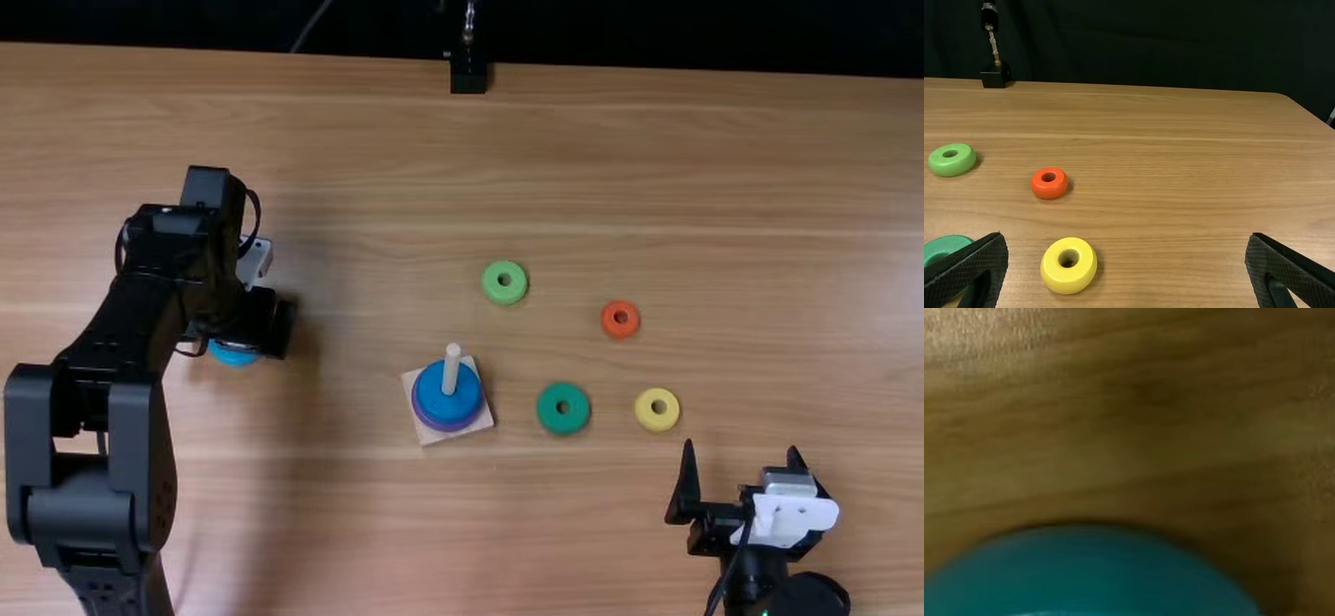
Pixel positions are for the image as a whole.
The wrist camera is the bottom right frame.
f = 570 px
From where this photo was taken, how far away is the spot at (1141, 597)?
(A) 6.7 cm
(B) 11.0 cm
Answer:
(A)
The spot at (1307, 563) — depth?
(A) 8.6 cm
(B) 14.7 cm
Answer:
(A)
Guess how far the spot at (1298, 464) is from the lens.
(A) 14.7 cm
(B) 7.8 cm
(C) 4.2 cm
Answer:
(B)
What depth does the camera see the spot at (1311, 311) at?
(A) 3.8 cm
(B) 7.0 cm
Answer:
(B)
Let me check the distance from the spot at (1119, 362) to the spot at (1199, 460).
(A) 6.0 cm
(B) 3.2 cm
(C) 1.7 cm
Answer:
(C)
